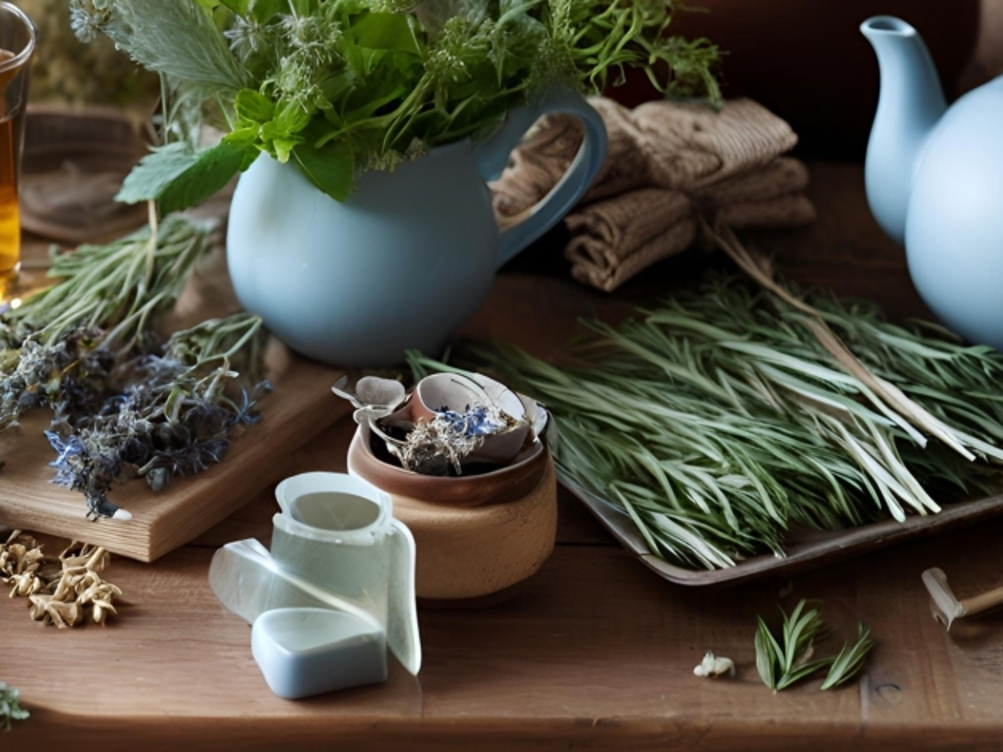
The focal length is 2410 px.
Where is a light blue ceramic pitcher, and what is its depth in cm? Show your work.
Position in the image: (392, 244)
Opposite edges: (242, 303), (602, 162)
Apparent size = √((602 - 242)² + (303 - 162)²) = 387 px
Physical size ≈ 14.7 cm
Depth = focal length · physical size / apparent size = 2410 · 14.7 / 387 = 91.5 cm
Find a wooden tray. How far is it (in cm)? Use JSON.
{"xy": [64, 504], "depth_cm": 86.0}
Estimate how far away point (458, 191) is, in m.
0.912
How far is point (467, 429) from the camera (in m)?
0.811
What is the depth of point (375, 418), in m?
0.831
